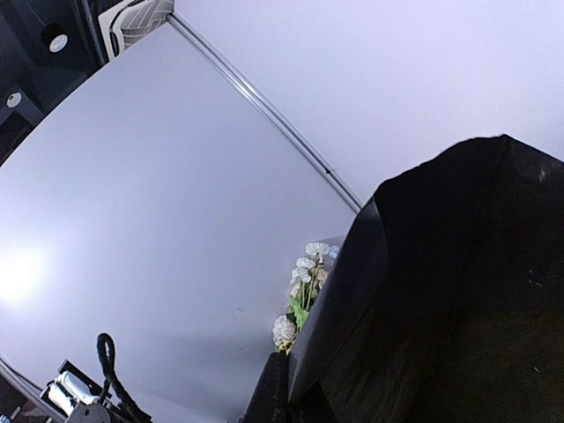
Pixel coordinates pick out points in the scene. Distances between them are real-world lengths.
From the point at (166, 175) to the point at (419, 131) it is 0.58 m.
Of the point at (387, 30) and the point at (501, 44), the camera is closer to the point at (501, 44).
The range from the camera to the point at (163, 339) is 0.67 m.
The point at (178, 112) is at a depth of 0.72 m.
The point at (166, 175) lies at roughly 0.70 m from the camera.
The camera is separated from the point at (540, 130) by 0.32 m.
